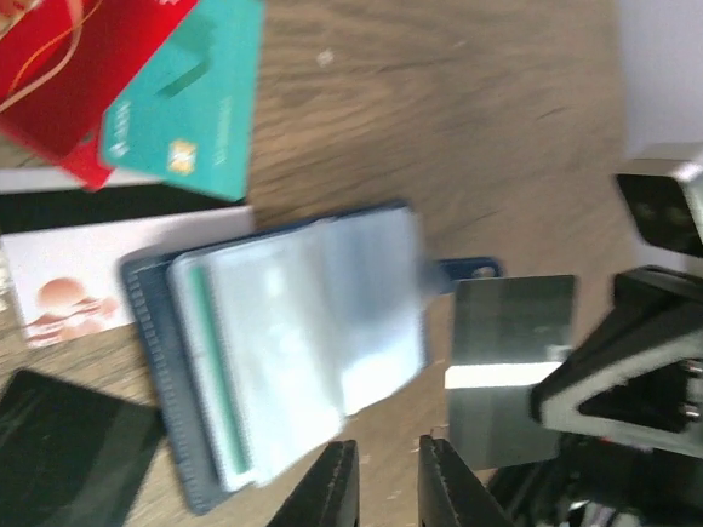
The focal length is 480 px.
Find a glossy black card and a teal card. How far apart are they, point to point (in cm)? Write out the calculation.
Glossy black card: pixel (73, 445), depth ~ 15.5 cm
Teal card: pixel (178, 126), depth ~ 17.4 cm
Offset in the image plane ~ 11.5 cm
Depth offset = 17.4 - 15.5 = 1.9 cm
Distance = sqrt(offset in the image plane**2 + depth offset**2) = sqrt(11.5**2 + 1.9**2) = 11.7 cm
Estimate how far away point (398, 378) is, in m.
0.263
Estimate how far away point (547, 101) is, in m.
0.407
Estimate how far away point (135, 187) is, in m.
0.165
